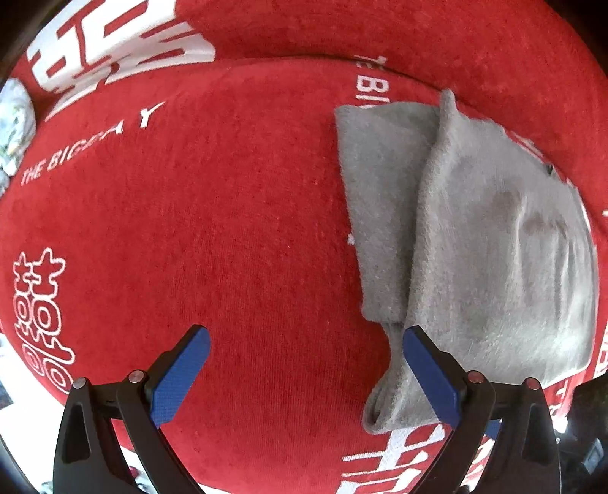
<question>Range to the surface at (338,408)? (Unit: cm) Answer in a sentence.</question>
<answer>Its depth is about 13.6 cm.</answer>
<question>Which is closer to the camera if you compare the surface at (429,251) and the surface at (136,262)? Answer in a sentence.</question>
<answer>The nearer one is the surface at (429,251).</answer>
<question>Compute the depth of the narrower under-layer at (380,190) in camera coordinates. (Unit: cm) Answer in a sentence.</question>
<answer>I'd estimate 14.0 cm.</answer>
<question>From the camera's point of view, which is nearer: the surface at (378,249) or the surface at (174,370)? Answer in a sentence.</question>
<answer>The surface at (174,370) is closer to the camera.</answer>
<question>Quick one: depth of the surface at (222,110)? (Unit: cm) Answer in a sentence.</question>
<answer>It's about 16.2 cm away.</answer>
<question>Work out how far the surface at (254,106) is from the narrower under-layer at (380,190). (Unit: cm) Tell me briefly.</question>
<answer>Roughly 12.7 cm in a straight line.</answer>
